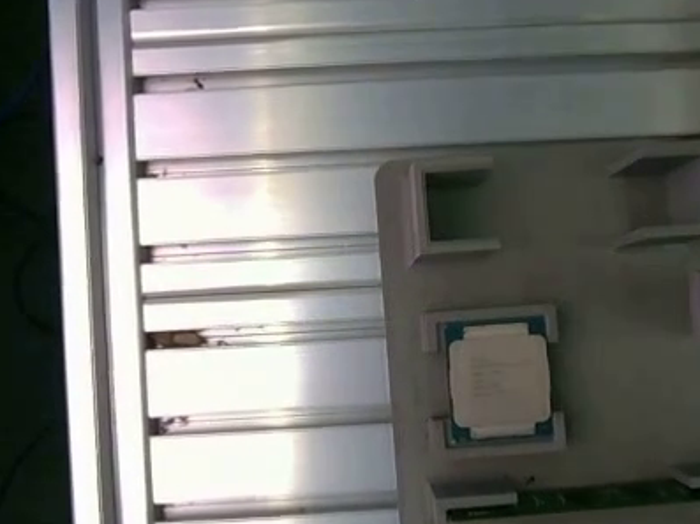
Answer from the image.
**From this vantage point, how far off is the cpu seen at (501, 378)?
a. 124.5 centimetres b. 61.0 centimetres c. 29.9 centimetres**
c

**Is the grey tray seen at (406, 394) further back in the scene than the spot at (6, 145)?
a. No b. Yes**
a

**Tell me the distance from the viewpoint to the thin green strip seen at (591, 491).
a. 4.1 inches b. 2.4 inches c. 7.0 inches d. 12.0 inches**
d

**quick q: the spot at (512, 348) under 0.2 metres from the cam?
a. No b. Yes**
a

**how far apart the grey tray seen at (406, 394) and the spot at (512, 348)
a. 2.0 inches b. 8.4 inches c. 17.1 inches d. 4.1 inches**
a

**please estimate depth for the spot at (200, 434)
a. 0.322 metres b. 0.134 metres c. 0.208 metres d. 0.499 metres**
a

